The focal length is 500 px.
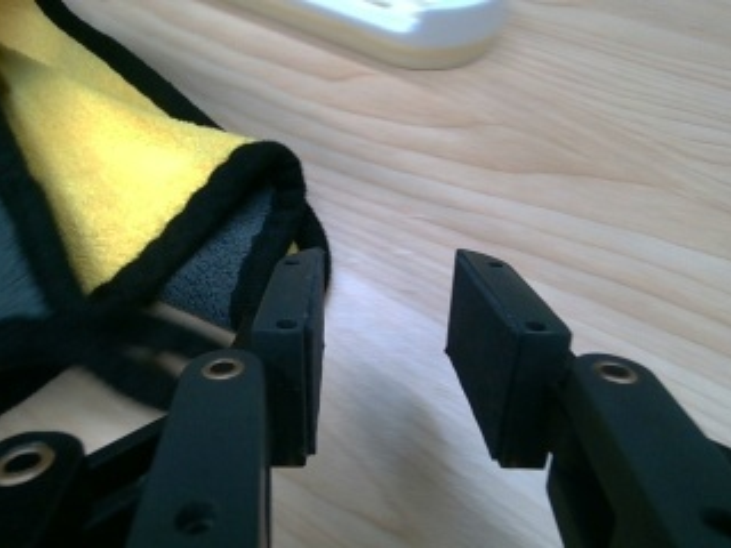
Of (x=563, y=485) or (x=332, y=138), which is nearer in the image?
(x=563, y=485)

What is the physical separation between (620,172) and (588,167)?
0.41 inches

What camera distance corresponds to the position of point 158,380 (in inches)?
4.38

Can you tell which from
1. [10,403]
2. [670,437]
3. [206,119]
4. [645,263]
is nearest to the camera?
[670,437]

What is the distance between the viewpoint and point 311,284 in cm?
8.6

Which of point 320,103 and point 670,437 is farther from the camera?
point 320,103

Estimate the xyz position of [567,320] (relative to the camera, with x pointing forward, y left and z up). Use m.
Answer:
(0.139, -0.055, -0.013)

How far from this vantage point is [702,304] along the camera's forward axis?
0.467 feet

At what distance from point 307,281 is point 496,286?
0.109 feet

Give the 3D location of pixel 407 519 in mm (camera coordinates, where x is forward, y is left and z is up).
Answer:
(110, -9, -55)

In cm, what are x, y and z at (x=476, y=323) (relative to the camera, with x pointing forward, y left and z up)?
(9.1, -2.0, -0.9)

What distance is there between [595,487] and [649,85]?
18.5 cm

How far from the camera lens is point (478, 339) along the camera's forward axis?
8.9 centimetres

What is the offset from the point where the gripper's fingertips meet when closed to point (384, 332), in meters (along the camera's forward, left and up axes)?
(0.023, -0.001, -0.009)

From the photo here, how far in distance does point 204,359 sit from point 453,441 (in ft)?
0.239

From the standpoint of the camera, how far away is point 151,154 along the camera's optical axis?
15.3 cm

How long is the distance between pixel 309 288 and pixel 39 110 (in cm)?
14.3

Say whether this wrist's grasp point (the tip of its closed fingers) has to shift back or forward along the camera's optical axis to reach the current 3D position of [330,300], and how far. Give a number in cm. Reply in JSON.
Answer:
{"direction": "forward", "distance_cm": 2.8}

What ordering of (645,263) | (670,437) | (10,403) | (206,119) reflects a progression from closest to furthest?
(670,437) → (10,403) → (645,263) → (206,119)

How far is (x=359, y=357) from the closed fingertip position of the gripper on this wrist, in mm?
25

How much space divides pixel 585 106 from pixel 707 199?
0.178 feet

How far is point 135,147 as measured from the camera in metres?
0.155

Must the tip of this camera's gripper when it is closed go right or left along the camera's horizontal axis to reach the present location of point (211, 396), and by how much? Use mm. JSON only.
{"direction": "left", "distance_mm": 24}

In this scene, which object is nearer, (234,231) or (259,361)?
(259,361)

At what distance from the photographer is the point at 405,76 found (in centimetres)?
19.8

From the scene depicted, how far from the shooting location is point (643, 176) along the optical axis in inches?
6.67

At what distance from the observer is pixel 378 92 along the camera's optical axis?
0.192 m
